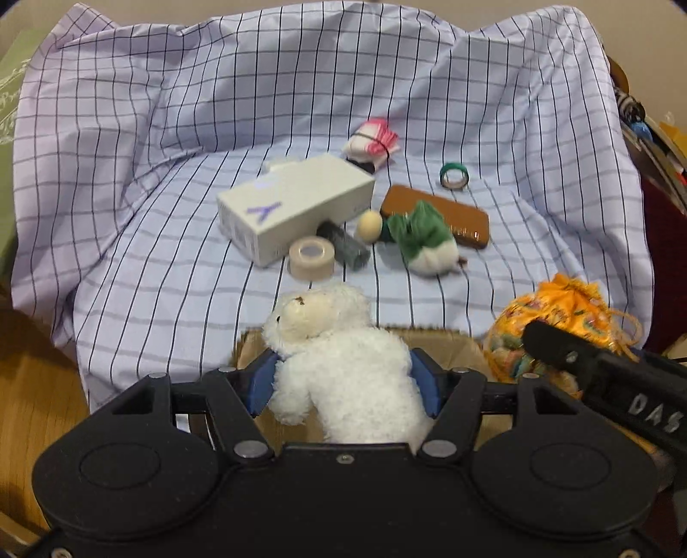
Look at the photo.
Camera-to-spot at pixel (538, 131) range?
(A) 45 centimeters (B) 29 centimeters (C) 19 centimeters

A

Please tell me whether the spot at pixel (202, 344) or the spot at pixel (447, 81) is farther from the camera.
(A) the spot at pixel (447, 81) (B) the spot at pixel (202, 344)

A

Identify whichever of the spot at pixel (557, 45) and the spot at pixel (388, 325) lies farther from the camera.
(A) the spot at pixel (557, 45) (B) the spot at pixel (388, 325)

A

